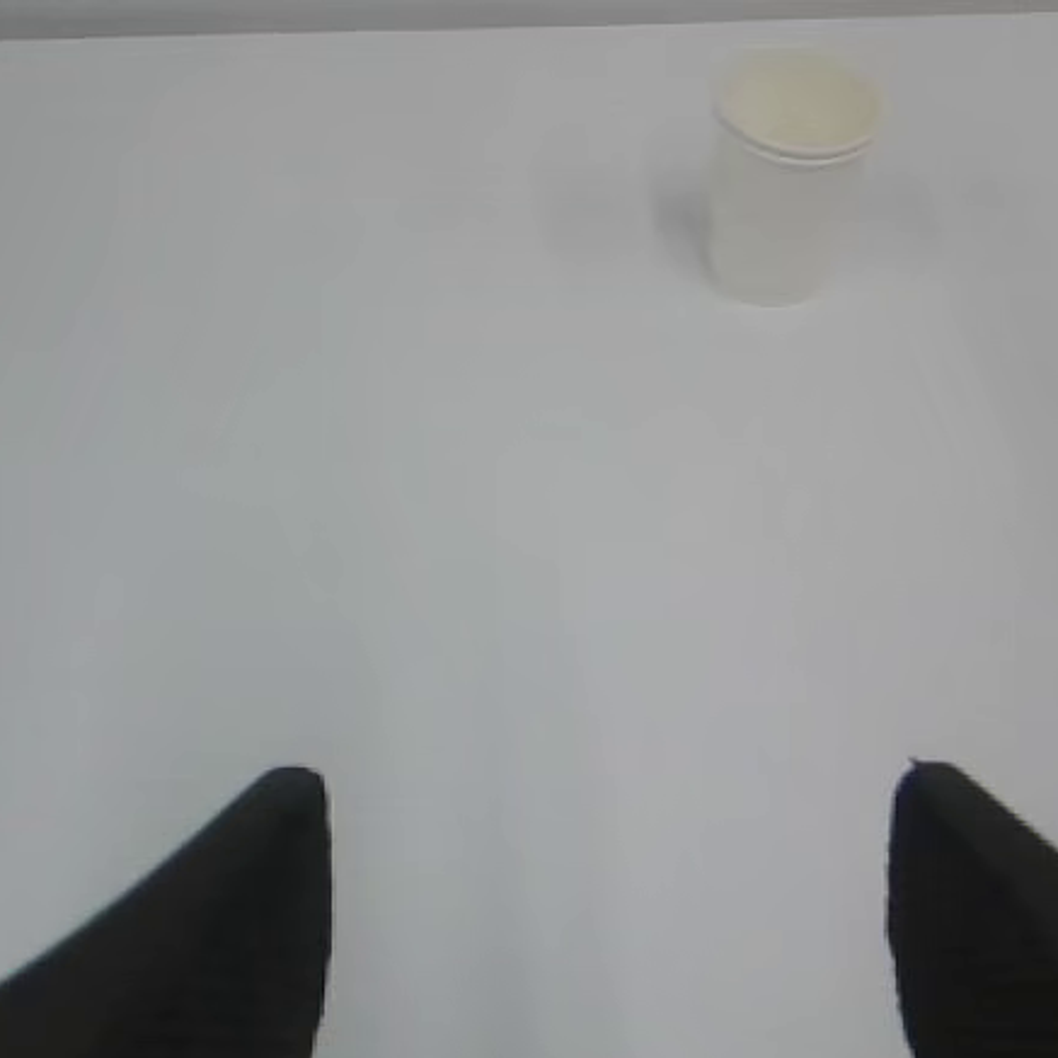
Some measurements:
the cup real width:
0.057 meters
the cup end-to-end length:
0.105 meters
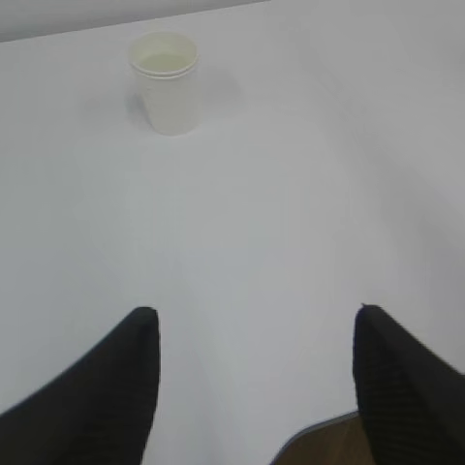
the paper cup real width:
0.058 meters
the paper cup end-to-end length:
0.103 meters
